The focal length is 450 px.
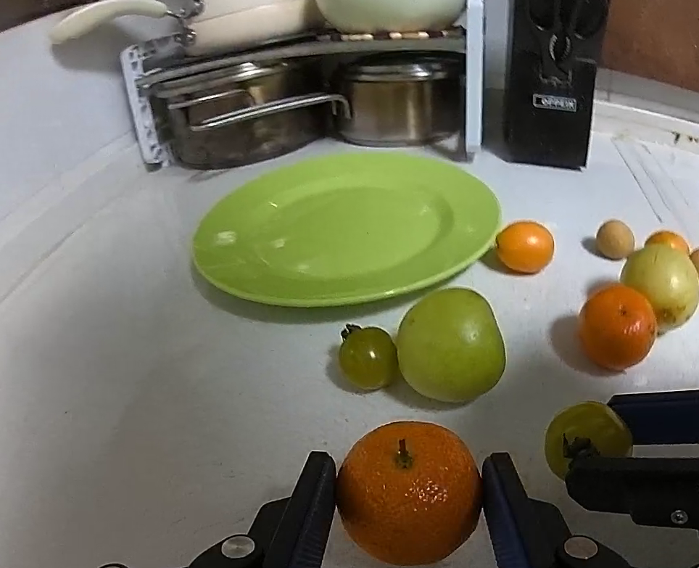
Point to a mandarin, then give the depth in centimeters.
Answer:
[408,491], 9.8 centimeters

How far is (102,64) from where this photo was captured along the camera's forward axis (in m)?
0.435

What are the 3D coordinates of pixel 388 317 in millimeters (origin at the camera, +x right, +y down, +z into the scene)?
(22, 19, 249)

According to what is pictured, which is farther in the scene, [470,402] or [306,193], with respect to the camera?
[306,193]

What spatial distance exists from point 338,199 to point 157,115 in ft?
0.988

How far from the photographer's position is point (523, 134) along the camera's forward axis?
0.406m

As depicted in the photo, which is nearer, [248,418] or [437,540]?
[437,540]

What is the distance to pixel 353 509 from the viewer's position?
102 millimetres

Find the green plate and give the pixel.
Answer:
[346,228]

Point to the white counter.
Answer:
[15, 366]

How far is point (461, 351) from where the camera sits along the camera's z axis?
17.1 cm

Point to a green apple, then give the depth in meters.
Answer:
(452, 344), 0.172 meters

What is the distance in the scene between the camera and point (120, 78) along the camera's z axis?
469 millimetres

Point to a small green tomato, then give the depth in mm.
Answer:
[588,437], 117 mm

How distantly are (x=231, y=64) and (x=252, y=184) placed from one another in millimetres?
155

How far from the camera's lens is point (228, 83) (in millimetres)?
419

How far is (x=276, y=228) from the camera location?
342mm

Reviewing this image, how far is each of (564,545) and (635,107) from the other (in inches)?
25.05

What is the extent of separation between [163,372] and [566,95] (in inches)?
16.33

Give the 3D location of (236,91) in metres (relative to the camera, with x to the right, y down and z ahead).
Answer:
(-0.122, -0.203, 0.427)

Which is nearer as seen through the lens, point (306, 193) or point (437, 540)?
point (437, 540)

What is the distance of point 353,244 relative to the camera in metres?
0.308
